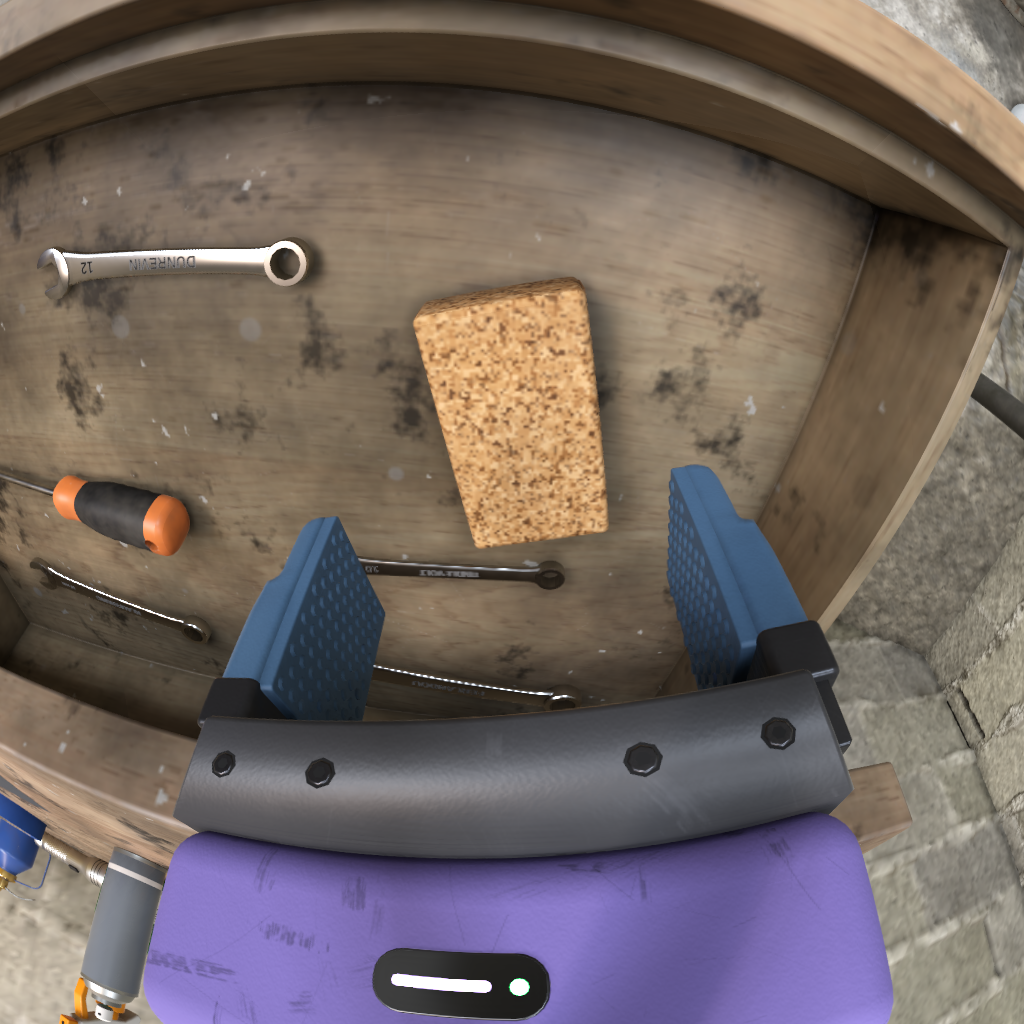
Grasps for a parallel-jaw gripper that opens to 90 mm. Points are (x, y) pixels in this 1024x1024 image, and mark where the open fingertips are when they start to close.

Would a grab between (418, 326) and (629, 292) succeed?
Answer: No

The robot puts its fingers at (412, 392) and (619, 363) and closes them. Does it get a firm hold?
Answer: Yes

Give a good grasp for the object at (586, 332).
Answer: [[426, 426], [618, 397]]

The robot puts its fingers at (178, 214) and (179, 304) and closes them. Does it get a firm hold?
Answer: Yes

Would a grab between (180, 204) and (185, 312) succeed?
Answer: Yes

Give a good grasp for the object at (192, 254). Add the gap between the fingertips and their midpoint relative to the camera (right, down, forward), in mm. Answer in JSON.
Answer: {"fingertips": [[152, 223], [158, 297]], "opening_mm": 35, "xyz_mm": [-158, -112, 170]}

